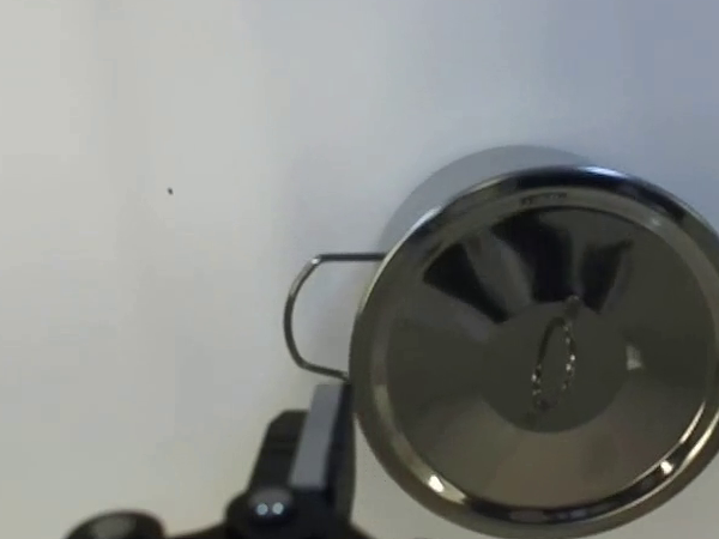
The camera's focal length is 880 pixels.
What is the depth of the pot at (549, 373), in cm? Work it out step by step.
Physical size: about 10.0 cm
Edge pixels: (386, 470), (699, 217)
Apparent size = sqrt((699 - 386)^2 + (470 - 217)^2) = 402 px
Distance from the camera = focal length * physical size / apparent size = 880 * 10.0 / 402 = 21.9 cm
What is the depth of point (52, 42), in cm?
25.2
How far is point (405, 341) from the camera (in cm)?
21.6
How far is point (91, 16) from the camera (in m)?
0.250
